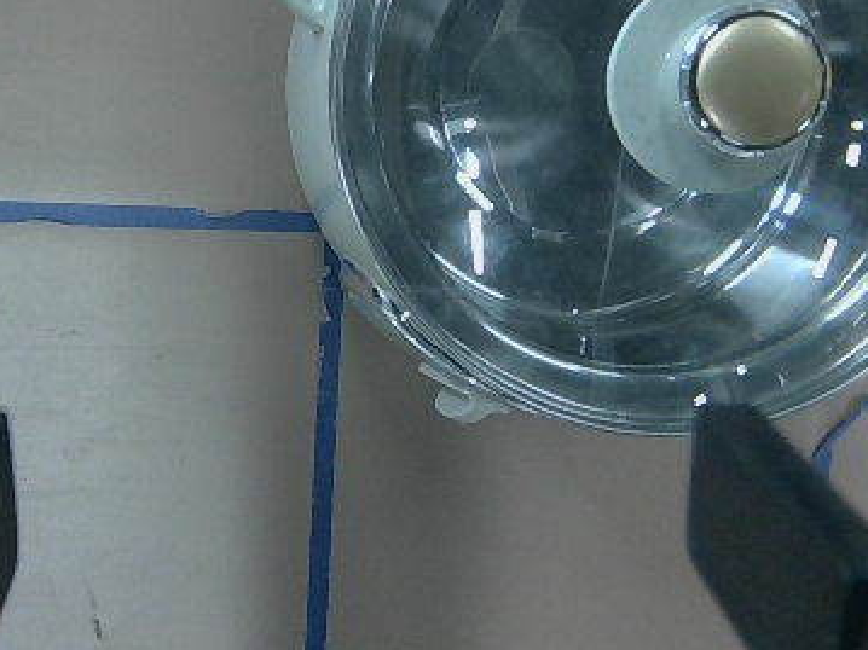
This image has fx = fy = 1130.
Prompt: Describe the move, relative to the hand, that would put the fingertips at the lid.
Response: 104 mm right, then 18 mm up, then 187 mm forward

